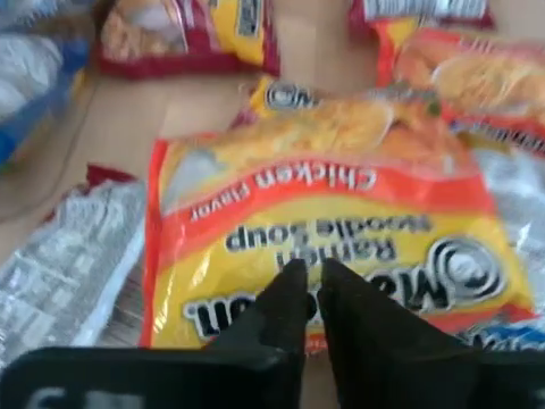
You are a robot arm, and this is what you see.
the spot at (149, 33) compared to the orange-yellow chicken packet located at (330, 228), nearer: the orange-yellow chicken packet located at (330, 228)
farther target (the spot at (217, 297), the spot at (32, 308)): the spot at (32, 308)
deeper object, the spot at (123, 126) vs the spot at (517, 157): the spot at (123, 126)
